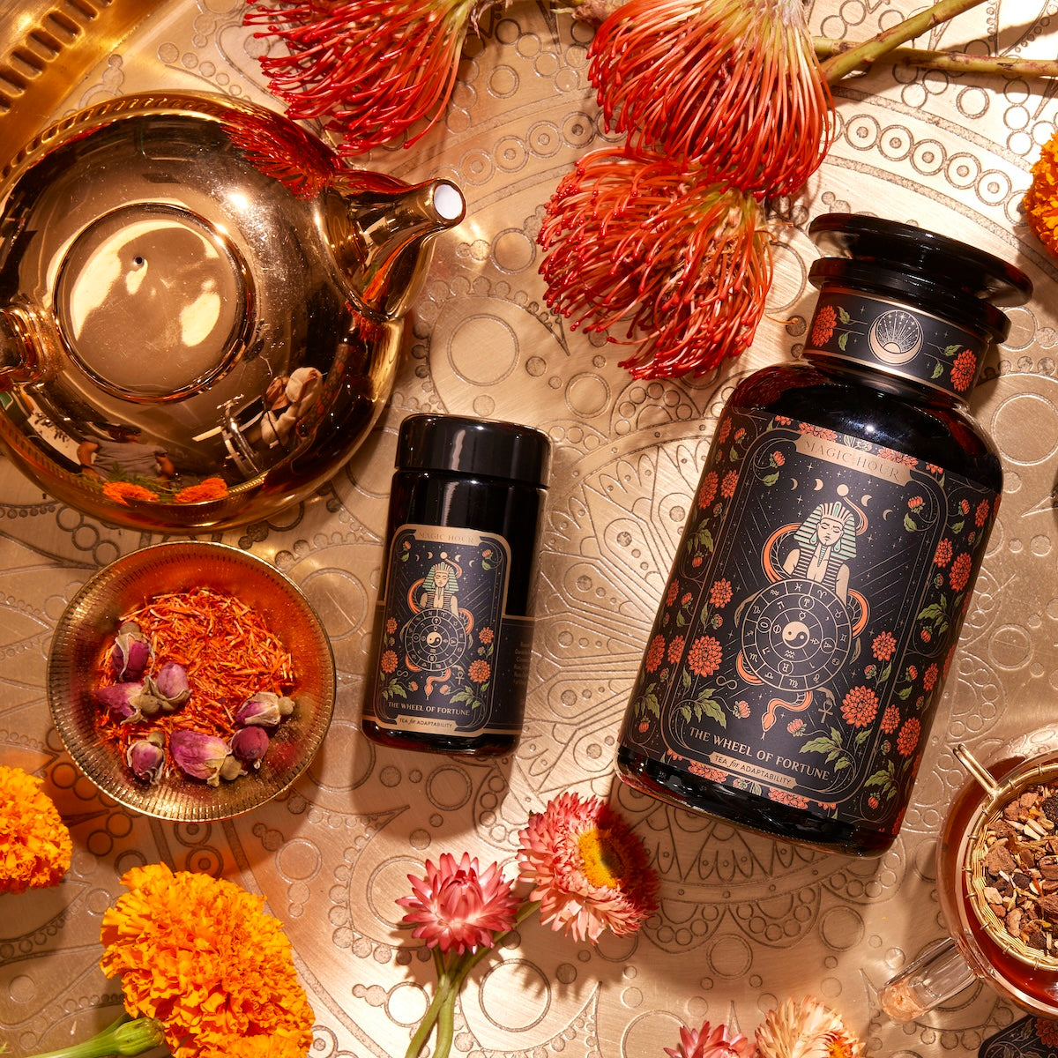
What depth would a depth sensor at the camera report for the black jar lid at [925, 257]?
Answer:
41.4 centimeters
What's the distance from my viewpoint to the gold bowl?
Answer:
47.9 centimeters
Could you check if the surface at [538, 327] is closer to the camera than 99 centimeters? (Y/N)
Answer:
Y
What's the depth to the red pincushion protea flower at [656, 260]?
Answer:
44.8 centimeters
